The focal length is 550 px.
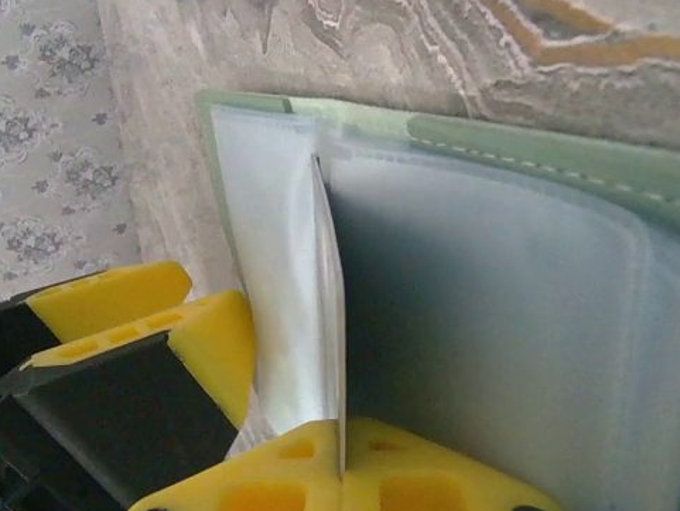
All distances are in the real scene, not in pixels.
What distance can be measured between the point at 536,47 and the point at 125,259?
23.24 inches

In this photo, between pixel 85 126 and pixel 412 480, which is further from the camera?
pixel 85 126

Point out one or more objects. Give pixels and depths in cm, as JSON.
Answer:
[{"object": "sage-green card holder", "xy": [561, 166], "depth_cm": 6.0}]

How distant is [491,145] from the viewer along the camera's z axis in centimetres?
6.9

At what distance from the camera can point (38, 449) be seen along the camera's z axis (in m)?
0.13

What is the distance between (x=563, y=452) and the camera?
0.07 meters

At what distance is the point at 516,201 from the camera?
66 mm

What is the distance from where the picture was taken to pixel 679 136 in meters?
0.05

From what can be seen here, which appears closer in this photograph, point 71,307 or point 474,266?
point 474,266

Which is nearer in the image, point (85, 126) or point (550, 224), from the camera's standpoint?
point (550, 224)

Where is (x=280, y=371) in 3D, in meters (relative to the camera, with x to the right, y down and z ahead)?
(-0.016, 0.032, 0.154)

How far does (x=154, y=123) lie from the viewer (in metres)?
0.30

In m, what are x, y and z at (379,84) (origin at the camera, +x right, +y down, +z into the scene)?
(0.006, -0.028, 0.090)

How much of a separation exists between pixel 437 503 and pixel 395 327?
31 millimetres

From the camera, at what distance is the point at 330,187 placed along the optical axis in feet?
0.35

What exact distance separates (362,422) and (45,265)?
0.56 metres

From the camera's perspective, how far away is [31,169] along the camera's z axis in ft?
1.69

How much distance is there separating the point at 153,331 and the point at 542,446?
110mm
